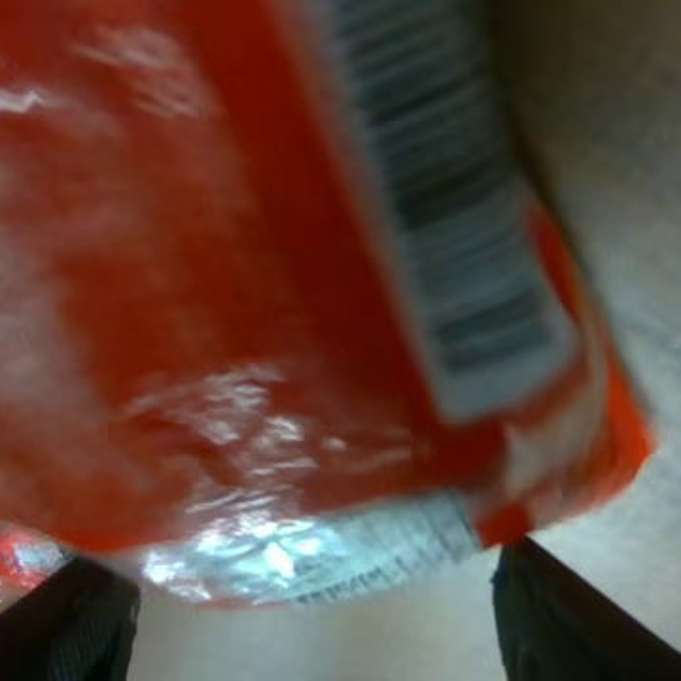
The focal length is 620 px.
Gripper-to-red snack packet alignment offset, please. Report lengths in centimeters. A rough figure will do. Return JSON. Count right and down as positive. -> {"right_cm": -2, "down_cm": -4}
